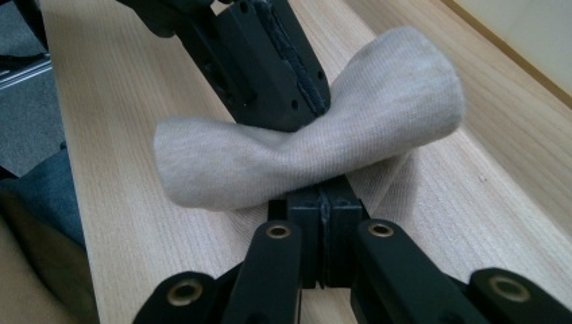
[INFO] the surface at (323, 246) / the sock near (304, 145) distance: 2.7cm
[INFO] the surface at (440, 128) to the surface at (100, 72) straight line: 17.4cm
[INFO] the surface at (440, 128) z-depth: 7.2cm
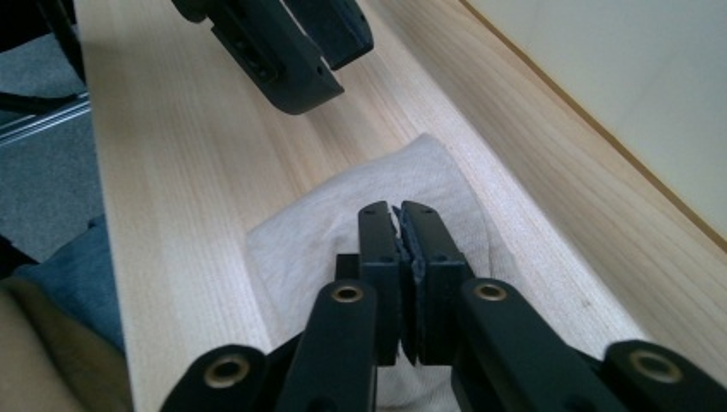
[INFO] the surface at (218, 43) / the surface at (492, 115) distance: 15.8cm
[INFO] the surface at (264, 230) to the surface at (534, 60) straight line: 14.6cm
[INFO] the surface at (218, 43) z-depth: 21.4cm
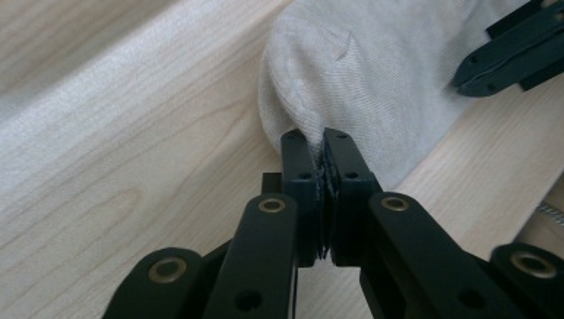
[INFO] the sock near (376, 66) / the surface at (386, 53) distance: 1.0cm
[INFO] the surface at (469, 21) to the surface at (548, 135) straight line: 7.1cm
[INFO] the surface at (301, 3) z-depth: 10.5cm
